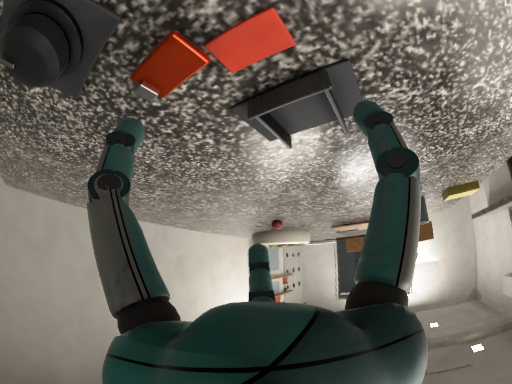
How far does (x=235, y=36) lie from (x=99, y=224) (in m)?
0.160

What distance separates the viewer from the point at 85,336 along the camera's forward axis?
131.0 cm

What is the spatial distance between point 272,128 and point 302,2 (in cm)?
14.1

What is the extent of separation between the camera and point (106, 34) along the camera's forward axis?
10.7 centimetres

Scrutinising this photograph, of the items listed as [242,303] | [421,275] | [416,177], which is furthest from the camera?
[421,275]

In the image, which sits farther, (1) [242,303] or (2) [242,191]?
(2) [242,191]

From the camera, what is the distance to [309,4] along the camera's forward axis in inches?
4.23

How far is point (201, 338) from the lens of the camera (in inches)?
1.03

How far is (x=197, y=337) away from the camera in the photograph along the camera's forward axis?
2.7 centimetres

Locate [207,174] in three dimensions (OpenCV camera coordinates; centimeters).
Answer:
(-9.8, -3.5, 41.7)

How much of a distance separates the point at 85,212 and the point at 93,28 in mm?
2367

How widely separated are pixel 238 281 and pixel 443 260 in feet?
16.967

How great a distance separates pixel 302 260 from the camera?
606.5cm

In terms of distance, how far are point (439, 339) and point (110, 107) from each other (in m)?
4.334

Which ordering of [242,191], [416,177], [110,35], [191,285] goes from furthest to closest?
[191,285], [242,191], [110,35], [416,177]

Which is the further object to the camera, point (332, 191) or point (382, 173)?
point (332, 191)

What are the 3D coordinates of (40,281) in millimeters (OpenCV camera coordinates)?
(-2067, 858, 1114)

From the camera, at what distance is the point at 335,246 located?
557.1 centimetres

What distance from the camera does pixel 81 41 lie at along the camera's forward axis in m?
0.101

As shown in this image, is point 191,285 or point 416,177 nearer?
point 416,177

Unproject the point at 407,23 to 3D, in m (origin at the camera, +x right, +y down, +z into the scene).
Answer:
(0.126, -0.140, 0.102)

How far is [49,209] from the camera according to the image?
1368 mm

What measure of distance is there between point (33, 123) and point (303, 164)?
48.2 centimetres
